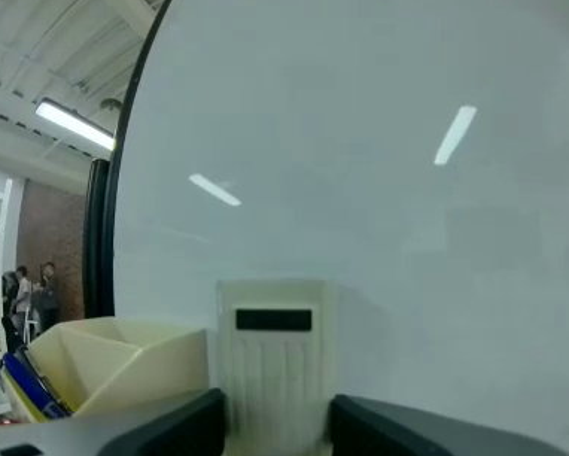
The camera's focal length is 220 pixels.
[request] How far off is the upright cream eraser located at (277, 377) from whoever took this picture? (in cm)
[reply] Maybe 7.7 centimeters.
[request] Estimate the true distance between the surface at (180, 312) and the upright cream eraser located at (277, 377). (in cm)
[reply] Around 9.9 centimeters, point to point.
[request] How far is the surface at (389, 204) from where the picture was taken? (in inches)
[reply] Close to 5.0 inches.
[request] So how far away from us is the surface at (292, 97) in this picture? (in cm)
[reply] Maybe 15.4 centimeters.
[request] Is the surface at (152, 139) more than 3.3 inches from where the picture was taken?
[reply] Yes.
